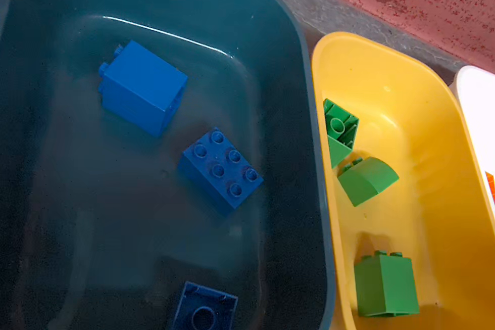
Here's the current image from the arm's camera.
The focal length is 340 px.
Prompt: Quick one: in the image, is the green lego at (385, 273) down or up from the cube at (142, 86)?
Response: down

Prompt: To drag the cube at (142, 86) across to the dark teal plastic tub at (71, 221), does it go up or down in the image?
Response: down

Prompt: In which horizontal direction must the dark teal plastic tub at (71, 221) be translated to be centred in the frame?
Response: right

Prompt: Relative to the cube at (142, 86), how far left/right, up/down and forward/back is the mustard yellow plastic tub at (428, 219), using the camera's directions? [inches] A rough figure will do.
Response: right 9 inches, down 3 inches, forward 5 inches

Prompt: left or right: which way should the green lego at (385, 273) move to be centred horizontally in the shot?
Response: left

Prompt: Does the mustard yellow plastic tub at (428, 219) lie farther from the camera than the dark teal plastic tub at (71, 221), or closer to it?
Response: farther

